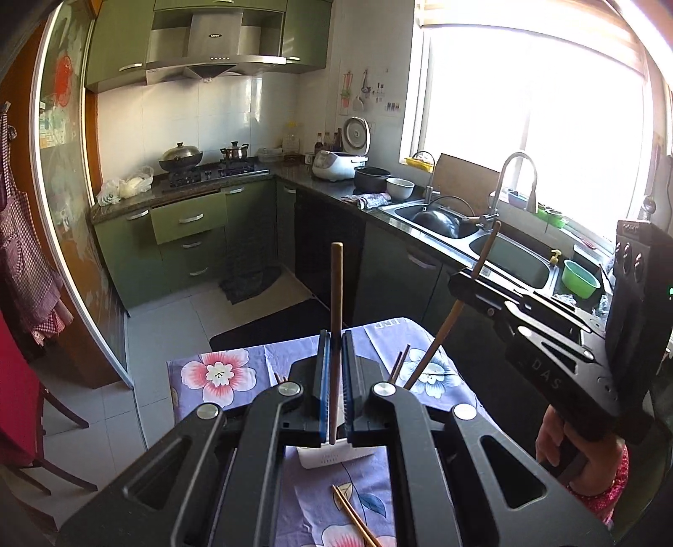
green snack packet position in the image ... not in this picture
deeper of the chopstick @ (337,320) and pixel (260,336) ... pixel (260,336)
3D dist pixel (135,254) to the purple floral tablecloth @ (219,375) ... 1.33m
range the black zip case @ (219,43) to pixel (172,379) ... black zip case not visible
